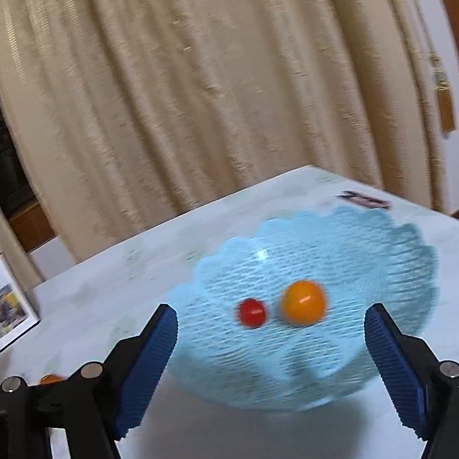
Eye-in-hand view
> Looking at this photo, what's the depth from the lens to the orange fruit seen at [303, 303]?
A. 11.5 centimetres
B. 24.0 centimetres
B
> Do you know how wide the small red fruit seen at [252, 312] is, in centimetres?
2.7 centimetres
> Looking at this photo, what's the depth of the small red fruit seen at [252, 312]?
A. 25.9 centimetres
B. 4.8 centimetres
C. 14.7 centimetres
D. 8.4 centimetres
A
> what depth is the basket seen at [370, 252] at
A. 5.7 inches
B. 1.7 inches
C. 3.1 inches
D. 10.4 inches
D
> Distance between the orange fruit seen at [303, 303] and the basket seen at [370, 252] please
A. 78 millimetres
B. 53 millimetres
A
